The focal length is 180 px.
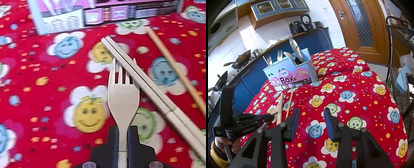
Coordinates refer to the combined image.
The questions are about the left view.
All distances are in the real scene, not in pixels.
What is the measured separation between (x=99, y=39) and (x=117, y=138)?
0.105 m

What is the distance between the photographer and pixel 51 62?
0.163 metres

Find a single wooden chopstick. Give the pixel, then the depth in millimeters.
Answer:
[198, 101], 131 millimeters

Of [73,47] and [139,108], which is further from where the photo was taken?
[73,47]

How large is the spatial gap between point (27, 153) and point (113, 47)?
0.116 metres

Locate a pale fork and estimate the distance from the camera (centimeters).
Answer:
(122, 95), 13.7 centimeters

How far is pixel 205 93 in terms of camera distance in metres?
0.137

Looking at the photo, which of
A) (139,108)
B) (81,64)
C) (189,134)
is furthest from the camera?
(81,64)

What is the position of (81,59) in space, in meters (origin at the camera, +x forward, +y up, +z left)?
(0.161, 0.022, 0.019)

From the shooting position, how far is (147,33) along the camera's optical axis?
17.5cm

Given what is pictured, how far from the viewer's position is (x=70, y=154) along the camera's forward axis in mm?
121

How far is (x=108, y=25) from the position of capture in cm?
18.9

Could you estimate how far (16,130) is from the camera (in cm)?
13.2

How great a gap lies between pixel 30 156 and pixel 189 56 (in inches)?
6.51

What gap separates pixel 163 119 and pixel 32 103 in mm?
107

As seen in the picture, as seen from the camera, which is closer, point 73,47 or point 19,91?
point 19,91

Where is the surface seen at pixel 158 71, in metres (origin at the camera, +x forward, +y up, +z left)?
(0.150, 0.011, -0.048)

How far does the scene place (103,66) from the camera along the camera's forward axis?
0.509 ft

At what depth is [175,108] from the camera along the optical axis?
125 mm

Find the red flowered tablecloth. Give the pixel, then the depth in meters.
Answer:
(13,89), 0.151 meters
